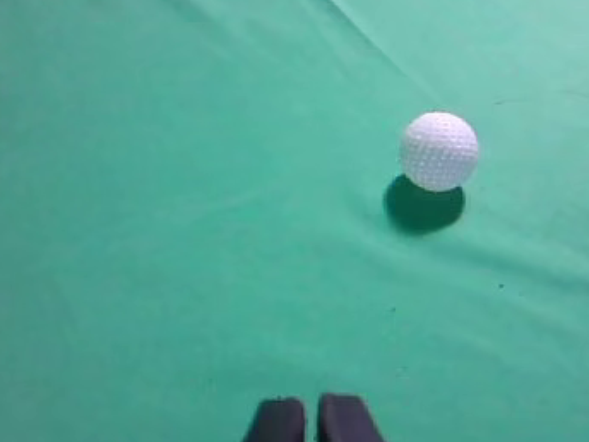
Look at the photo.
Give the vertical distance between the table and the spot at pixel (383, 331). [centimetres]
0.0 centimeters.
